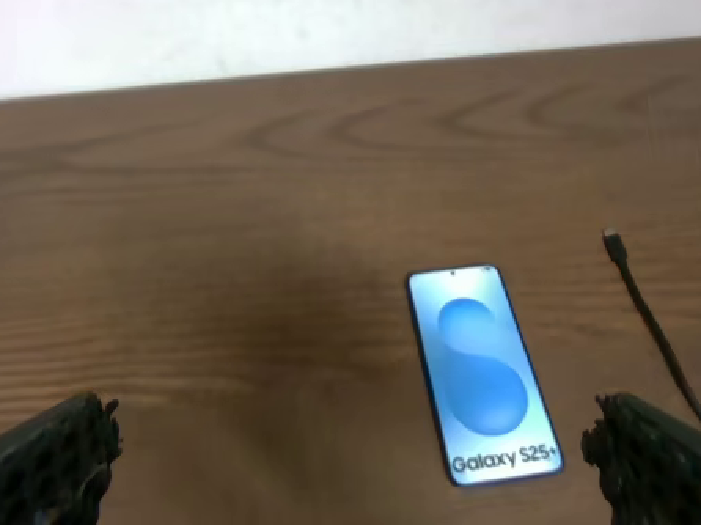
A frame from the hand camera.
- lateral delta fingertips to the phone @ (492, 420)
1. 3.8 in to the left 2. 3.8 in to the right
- 2.
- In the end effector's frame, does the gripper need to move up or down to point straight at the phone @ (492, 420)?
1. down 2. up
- 1.
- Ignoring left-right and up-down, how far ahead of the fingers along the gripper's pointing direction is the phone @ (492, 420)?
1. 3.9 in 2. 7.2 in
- 2.
